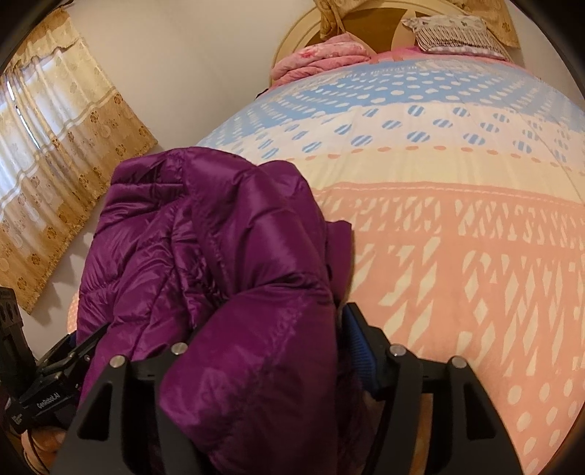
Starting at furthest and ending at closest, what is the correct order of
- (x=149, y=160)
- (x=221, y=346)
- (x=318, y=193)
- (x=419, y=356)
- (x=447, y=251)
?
(x=318, y=193) > (x=149, y=160) > (x=447, y=251) > (x=419, y=356) > (x=221, y=346)

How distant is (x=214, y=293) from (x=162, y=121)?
176.3cm

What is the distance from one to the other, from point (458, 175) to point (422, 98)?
0.252 meters

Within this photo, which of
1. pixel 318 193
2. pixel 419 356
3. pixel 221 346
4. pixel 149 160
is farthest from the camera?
pixel 318 193

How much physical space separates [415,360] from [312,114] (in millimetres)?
444

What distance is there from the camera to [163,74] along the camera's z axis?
3.839 feet

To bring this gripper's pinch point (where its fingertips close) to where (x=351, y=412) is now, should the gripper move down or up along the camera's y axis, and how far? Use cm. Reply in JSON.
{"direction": "down", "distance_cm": 4.1}

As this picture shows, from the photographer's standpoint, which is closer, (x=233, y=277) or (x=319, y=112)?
(x=233, y=277)

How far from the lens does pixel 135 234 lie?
14.5 centimetres

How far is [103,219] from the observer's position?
0.159 meters

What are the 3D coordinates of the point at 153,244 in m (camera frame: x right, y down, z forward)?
(-0.092, -0.003, 0.138)

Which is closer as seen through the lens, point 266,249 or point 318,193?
point 266,249

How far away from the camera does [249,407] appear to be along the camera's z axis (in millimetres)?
49

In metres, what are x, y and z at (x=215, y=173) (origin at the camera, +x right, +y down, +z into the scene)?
(-0.042, -0.046, 0.125)

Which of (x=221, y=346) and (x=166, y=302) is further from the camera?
(x=166, y=302)

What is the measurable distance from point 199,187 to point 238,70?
82.19 inches

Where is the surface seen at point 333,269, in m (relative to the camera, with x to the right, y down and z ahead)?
(0.028, 0.012, 0.128)

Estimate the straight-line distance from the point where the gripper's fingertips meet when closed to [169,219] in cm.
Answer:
10.5

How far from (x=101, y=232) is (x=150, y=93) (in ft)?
5.693

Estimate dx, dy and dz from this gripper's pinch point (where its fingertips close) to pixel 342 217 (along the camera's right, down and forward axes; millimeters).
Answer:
(45, -61, 45)

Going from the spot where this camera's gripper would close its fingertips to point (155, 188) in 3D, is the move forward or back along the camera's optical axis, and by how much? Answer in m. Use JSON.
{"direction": "forward", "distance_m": 0.025}

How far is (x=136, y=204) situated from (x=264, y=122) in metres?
0.442

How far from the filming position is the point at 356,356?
8.4 cm

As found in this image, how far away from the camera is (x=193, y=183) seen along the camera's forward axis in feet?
0.436

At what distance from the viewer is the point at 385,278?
0.412 feet

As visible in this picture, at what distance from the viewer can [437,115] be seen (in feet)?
0.724

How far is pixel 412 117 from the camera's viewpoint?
0.239m
